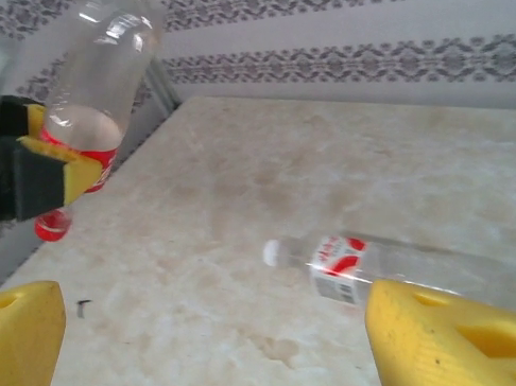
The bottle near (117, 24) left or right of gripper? Left.
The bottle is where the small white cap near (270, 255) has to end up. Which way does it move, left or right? Left.
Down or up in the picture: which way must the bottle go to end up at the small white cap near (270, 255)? Down.
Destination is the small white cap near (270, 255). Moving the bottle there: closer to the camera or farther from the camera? Farther.
